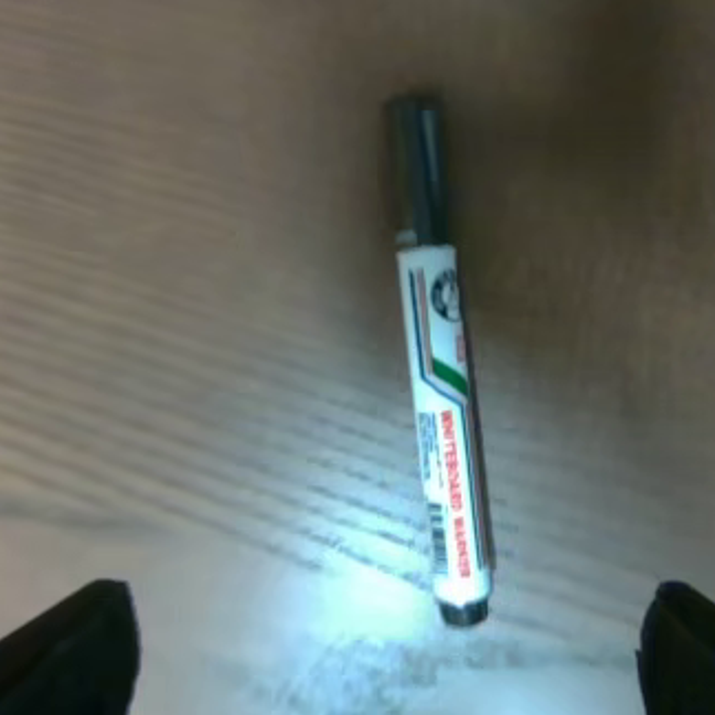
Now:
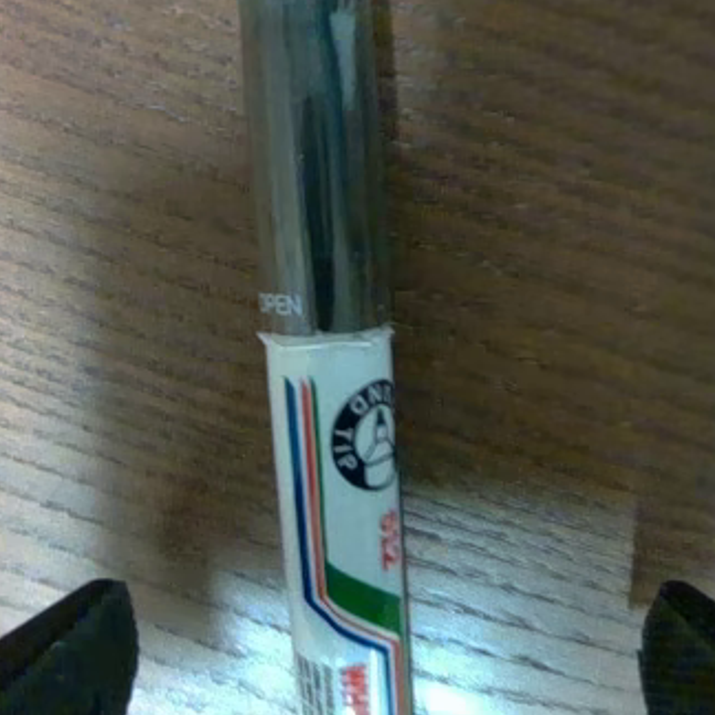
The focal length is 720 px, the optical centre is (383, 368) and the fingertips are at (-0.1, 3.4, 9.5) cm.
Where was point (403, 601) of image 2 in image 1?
[470, 382]
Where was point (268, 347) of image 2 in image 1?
[399, 256]
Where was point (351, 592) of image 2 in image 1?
[445, 373]
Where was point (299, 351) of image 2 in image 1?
[414, 253]
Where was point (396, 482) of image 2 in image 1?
[463, 319]
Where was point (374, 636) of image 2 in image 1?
[456, 396]
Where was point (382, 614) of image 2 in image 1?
[461, 386]
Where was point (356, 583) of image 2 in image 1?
[447, 368]
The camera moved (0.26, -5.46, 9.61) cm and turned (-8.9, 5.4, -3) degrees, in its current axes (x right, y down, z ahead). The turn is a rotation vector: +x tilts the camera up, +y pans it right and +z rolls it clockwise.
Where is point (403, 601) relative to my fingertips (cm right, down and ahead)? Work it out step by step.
In image 1: (470, 382)
Lens distortion: small
With the camera's turn undone = (470, 382) rotated by (8.9, -5.4, 3) degrees = (404, 273)
Parallax in y = 273 - 601 = -328 px
Pixels from centre = 273 - 368 = -95 px
Depth = (focal length · move down - pixels from centre · move ahead) / parallax = (720 · (-5.46) - (-95) · 9.61) / (-328) = (-3931.2 - (-912.95)) / (-328) = -3018.25 / (-328) = 9.2 cm
Right of the camera = (x - centre x) · depth / focal length = (403 - 383) · 9.2 / 720 = 0.3 cm
Down from the camera = (y - centre y) · depth / focal length = (601 - 368) · 9.2 / 720 = 3.0 cm
Offset = (right, down, depth) - fingertips = (0.3, 3.0, 9.2) - (-0.1, 3.4, 9.5) = (0.4, -0.4, -0.3) cm
Between the fingers? yes
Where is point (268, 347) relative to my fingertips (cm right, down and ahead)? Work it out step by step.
In image 1: (399, 256)
Lens distortion: small
With the camera's turn undone = (399, 256) rotated by (8.9, -5.4, 3) degrees = (339, 136)
Parallax in y = 136 - 347 = -211 px
Pixels from centre = 136 - 368 = -232 px
Depth = (focal length · move down - pixels from centre · move ahead) / parallax = (720 · (-5.46) - (-232) · 9.61) / (-211) = (-3931.2 - (-2229.52)) / (-211) = -1701.68 / (-211) = 8.1 cm
Right of the camera = (x - centre x) · depth / focal length = (268 - 383) · 8.1 / 720 = -1.3 cm
Down from the camera = (y - centre y) · depth / focal length = (347 - 368) · 8.1 / 720 = -0.2 cm
Offset = (right, down, depth) - fingertips = (-1.3, -0.2, 8.1) - (-0.1, 3.4, 9.5) = (-1.2, -3.6, -1.4) cm
Between the fingers? no
